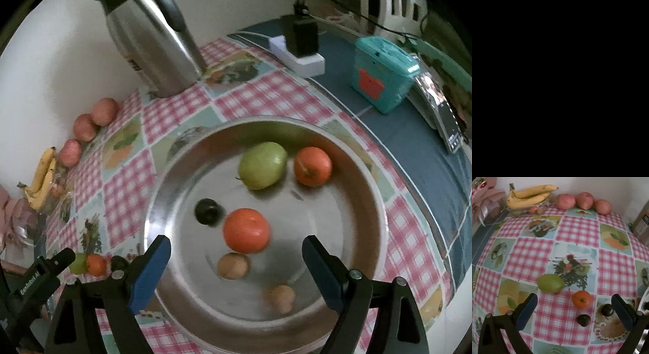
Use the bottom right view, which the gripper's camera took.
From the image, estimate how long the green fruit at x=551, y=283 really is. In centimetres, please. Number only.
5.7
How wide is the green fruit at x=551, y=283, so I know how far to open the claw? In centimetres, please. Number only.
3.9
